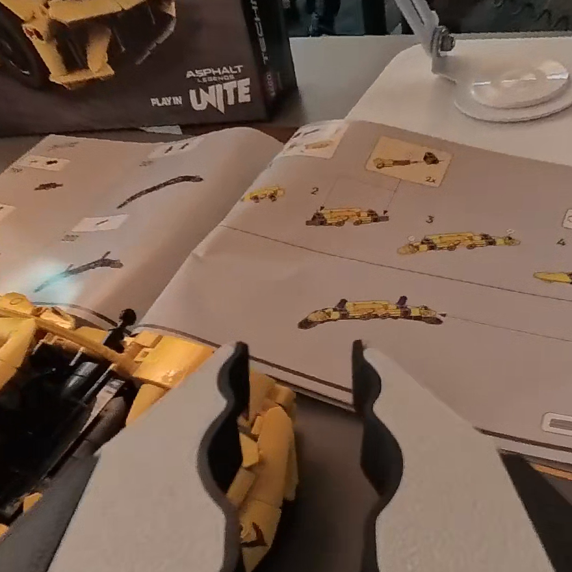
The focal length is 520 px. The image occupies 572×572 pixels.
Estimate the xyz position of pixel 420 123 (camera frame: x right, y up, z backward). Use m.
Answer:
(0.094, 0.105, -0.395)

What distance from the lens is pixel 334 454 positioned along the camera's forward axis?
213 millimetres

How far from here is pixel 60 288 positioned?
32.8 cm

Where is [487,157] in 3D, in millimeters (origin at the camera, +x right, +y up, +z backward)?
(120, 70, -330)

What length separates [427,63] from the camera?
46.1 centimetres

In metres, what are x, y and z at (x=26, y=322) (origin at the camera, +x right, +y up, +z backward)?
(-0.106, -0.018, -0.220)

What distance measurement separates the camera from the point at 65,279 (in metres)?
0.34

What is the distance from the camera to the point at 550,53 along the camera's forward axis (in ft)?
1.37

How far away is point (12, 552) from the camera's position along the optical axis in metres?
0.07

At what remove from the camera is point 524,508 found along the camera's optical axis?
7.5cm

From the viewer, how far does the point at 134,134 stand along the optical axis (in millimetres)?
506

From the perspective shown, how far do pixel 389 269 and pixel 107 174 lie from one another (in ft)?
0.88

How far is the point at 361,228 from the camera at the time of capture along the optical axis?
0.31 metres
